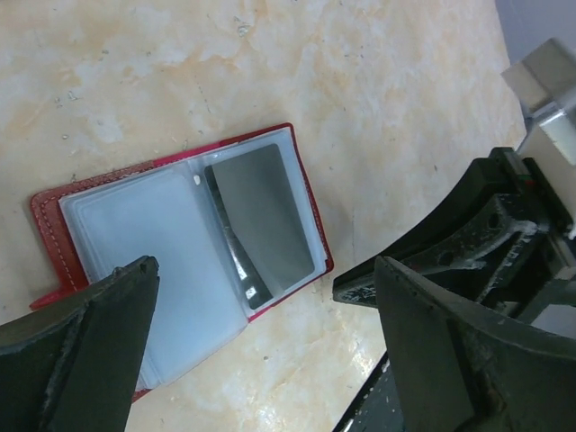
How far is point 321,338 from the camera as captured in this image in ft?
0.90

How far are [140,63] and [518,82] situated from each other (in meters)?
0.17

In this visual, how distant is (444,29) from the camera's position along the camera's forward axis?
42.6 cm

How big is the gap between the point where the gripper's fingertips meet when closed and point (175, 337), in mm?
71

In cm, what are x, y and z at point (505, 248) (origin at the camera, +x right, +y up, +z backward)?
(10.5, -1.6, -19.3)

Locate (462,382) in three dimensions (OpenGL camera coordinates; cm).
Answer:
(3.7, -3.5, -8.4)

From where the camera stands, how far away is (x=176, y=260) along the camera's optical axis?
0.626 feet

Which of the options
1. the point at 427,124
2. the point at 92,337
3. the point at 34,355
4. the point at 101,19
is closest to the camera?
the point at 34,355

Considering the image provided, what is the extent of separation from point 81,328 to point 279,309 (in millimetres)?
170

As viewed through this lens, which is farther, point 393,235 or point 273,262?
point 393,235

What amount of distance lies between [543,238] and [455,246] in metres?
0.04

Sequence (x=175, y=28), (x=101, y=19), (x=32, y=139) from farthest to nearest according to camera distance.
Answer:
(x=175, y=28) > (x=101, y=19) > (x=32, y=139)

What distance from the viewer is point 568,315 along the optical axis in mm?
671

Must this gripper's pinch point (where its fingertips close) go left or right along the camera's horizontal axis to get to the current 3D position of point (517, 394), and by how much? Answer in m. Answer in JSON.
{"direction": "right", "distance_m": 0.047}

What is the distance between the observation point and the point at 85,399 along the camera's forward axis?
0.09 m

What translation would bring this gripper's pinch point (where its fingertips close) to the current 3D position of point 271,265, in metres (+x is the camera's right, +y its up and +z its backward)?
(-0.001, -0.010, -0.081)

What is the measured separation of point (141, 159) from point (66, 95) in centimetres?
4.3

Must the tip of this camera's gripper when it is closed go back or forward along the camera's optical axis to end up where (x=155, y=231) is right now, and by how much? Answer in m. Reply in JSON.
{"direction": "forward", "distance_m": 0.035}

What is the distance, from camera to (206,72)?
0.715ft

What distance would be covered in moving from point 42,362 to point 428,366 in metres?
0.09

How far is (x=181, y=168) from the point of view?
19.5cm

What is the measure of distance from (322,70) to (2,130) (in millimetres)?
209

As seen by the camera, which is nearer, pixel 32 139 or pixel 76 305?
pixel 76 305

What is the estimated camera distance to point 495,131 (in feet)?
1.68

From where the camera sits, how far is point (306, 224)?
0.818ft

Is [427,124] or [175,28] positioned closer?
[175,28]

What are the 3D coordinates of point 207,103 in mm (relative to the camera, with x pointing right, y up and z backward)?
(-46, 64, -218)
